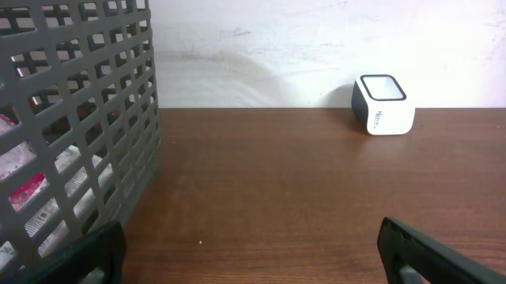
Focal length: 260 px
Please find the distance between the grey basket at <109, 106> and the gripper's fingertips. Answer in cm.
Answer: 20.7
